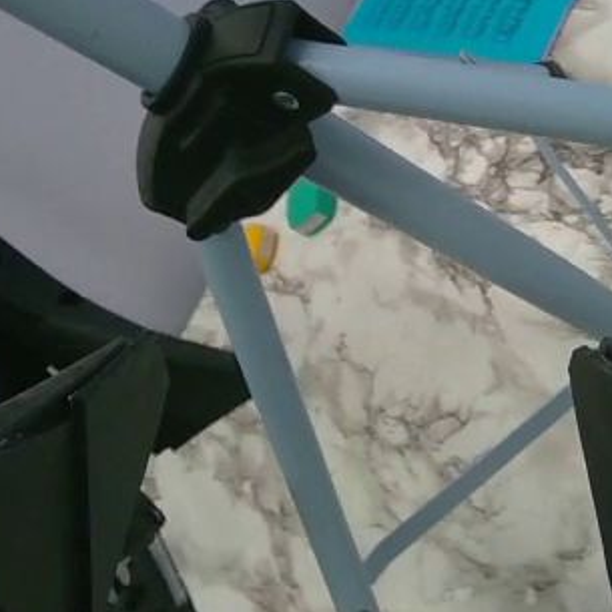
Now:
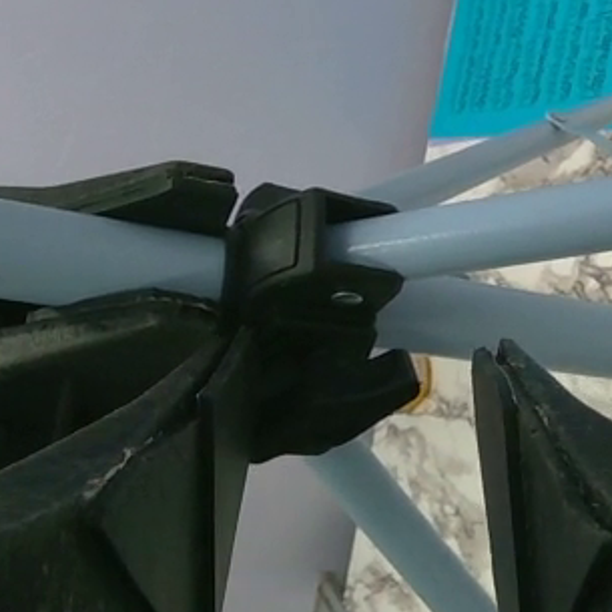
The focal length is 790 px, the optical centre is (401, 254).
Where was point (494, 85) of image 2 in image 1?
[416, 9]
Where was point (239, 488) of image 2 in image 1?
on the gripper
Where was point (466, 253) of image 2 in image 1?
moved
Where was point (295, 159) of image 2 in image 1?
hidden
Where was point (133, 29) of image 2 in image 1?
out of view
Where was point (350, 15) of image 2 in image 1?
out of view
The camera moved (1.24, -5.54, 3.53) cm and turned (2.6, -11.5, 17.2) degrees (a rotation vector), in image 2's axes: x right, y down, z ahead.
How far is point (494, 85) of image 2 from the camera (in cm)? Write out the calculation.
Same point in image 1: (416, 9)
Lens distortion: small
With the camera's turn undone = (416, 9) rotated by (-2.6, 11.5, -17.2) degrees = (505, 27)
Disparity in y = 27 − 85 = -58 px
Pixels from centre = 27 − 254 = -227 px
Depth = (focal length × move down − pixels from centre × move ahead) / disparity = (790 × (-5.54) − (-227) × 3.53) / (-58) = (-4376.6 − (-801.31)) / (-58) = -3575.29 / (-58) = 61.6 cm
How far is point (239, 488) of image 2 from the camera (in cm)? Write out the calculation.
Same point in image 1: it moves with the camera, so can't triangulate
Depth ≈ 13.3 cm
